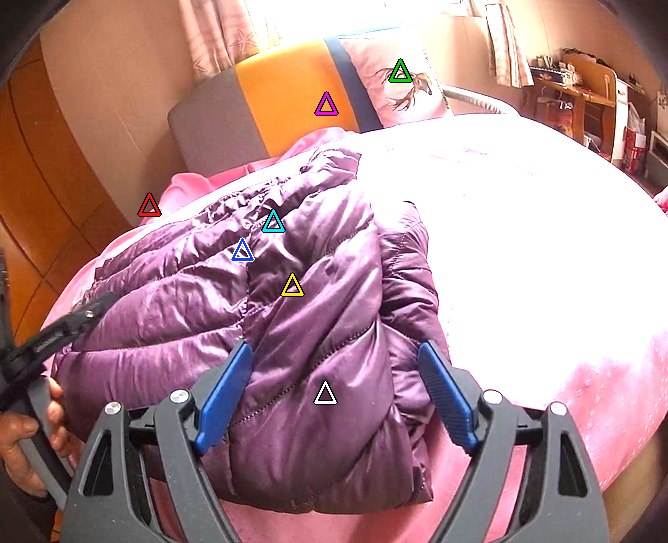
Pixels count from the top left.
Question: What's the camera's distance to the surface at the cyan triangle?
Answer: 18 centimeters

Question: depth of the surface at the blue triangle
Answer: 17 centimeters

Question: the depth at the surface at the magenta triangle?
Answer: 87 centimeters

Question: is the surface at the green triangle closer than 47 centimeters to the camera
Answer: no

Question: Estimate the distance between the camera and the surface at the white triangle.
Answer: 10 centimeters

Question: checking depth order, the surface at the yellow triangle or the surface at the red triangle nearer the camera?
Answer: the surface at the yellow triangle

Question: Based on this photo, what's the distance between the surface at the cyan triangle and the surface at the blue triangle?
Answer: 3 centimeters

